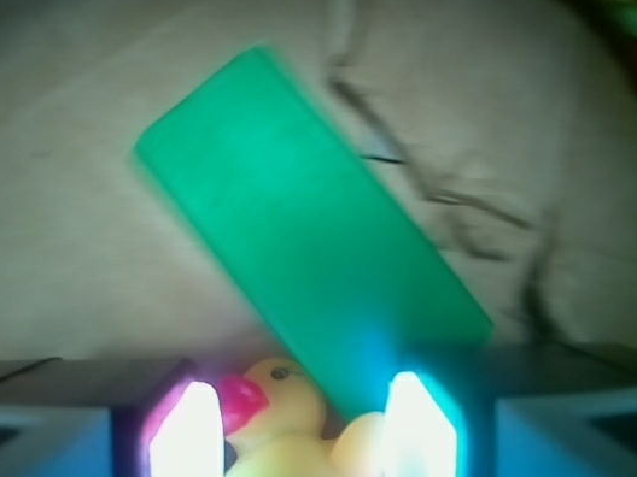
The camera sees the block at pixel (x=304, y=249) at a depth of six centimetres.
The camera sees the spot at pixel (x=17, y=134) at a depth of seven centimetres.
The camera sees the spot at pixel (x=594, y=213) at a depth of eight centimetres.
